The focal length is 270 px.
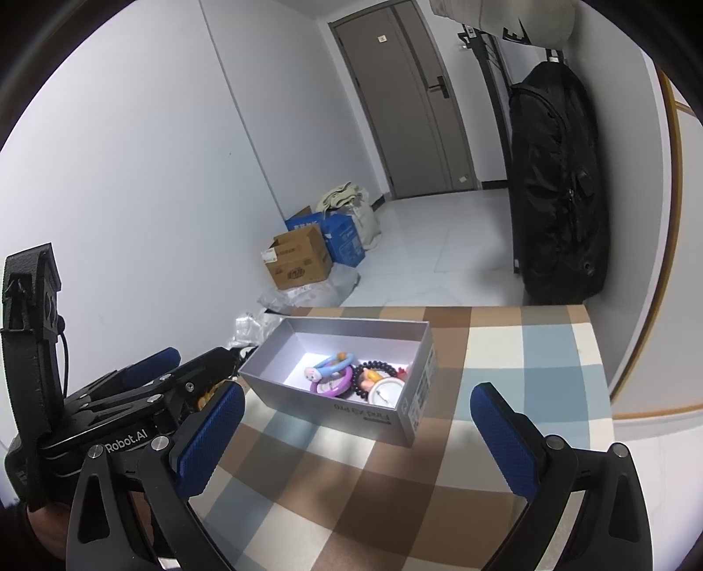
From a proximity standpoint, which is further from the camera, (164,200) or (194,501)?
(164,200)

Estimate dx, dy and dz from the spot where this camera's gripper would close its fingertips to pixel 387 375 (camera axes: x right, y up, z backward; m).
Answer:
(0.029, -0.038, -0.151)

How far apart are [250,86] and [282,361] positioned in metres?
1.56

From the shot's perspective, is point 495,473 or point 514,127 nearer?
point 495,473

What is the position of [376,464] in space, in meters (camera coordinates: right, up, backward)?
(0.015, -0.134, -0.201)

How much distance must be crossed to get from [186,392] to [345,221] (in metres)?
1.38

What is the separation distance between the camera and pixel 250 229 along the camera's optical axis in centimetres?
118.9

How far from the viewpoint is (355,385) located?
10.25 inches

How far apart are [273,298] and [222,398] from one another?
1.19m

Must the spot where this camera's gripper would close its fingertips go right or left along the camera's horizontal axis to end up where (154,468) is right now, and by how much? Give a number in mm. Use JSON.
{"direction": "left", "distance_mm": 56}

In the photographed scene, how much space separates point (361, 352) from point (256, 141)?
1368mm

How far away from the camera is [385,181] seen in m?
2.40

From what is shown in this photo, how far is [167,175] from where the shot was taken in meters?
0.78

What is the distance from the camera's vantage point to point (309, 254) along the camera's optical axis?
3.769 feet

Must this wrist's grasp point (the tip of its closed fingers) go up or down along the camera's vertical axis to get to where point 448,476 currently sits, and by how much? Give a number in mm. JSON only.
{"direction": "down", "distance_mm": 96}

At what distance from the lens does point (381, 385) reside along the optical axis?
24.5 cm

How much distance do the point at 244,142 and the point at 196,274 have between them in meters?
0.71

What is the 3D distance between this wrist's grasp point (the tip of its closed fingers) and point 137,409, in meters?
0.11

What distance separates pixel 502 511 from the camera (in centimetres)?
12.9

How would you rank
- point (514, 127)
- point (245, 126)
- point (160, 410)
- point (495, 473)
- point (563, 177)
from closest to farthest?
1. point (160, 410)
2. point (495, 473)
3. point (563, 177)
4. point (514, 127)
5. point (245, 126)

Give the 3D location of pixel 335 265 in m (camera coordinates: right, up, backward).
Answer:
(-0.116, 0.194, -1.327)

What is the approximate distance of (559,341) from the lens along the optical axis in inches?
8.92

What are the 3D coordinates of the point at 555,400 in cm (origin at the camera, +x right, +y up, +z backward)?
(17.3, -8.4, -18.1)

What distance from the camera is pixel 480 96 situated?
1549mm

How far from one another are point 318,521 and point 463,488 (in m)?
0.12

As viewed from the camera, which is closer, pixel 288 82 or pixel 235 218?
pixel 235 218

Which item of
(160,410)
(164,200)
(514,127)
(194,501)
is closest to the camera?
(160,410)
